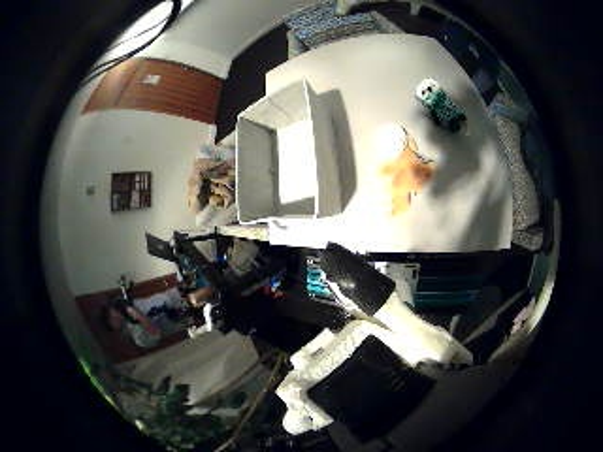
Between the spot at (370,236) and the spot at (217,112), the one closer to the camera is the spot at (370,236).
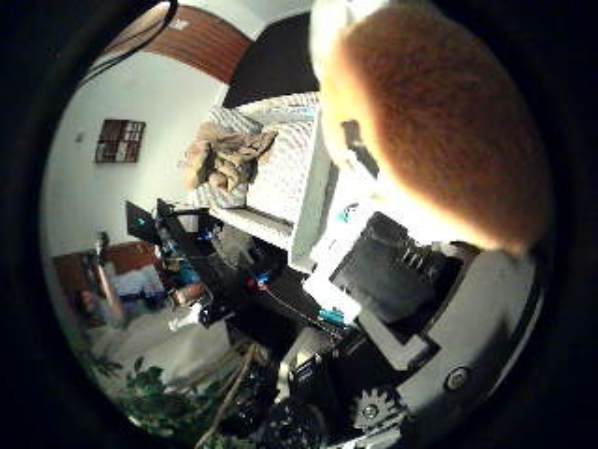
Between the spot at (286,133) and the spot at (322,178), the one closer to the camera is the spot at (322,178).
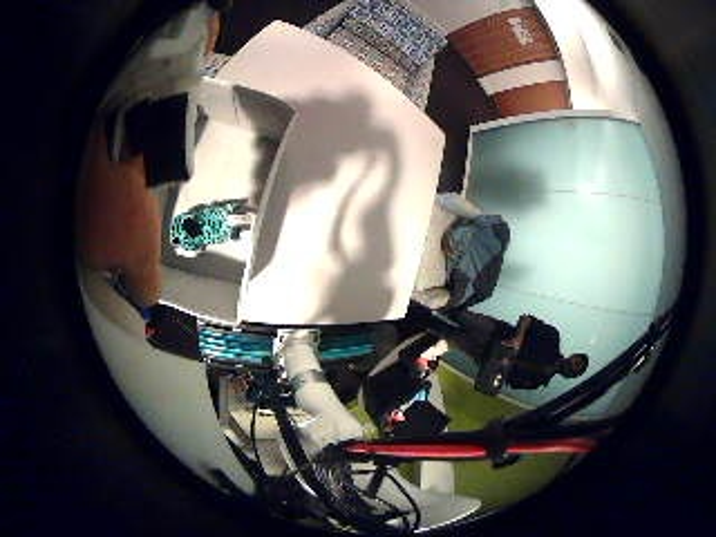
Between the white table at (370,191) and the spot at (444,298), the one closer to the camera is the white table at (370,191).
